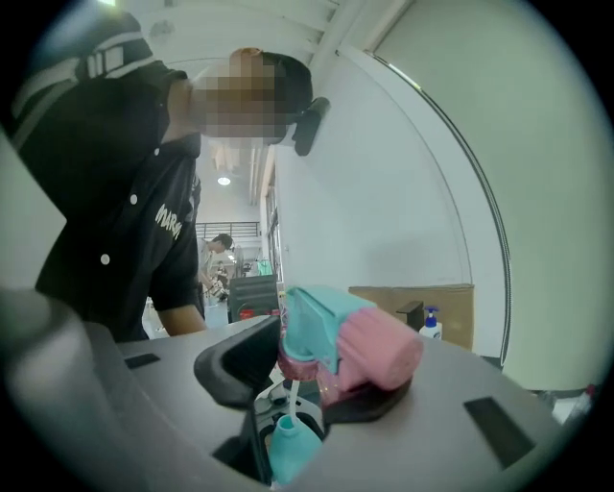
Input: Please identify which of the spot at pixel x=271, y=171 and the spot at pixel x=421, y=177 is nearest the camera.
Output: spot at pixel x=421, y=177
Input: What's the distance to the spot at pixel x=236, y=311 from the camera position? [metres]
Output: 1.27
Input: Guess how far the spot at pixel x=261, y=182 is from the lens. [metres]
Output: 5.64
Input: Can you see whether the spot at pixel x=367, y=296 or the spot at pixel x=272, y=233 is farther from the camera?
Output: spot at pixel x=272, y=233
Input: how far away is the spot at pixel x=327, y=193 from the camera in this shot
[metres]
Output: 1.04
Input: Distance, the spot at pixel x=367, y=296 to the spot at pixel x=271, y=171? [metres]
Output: 5.47
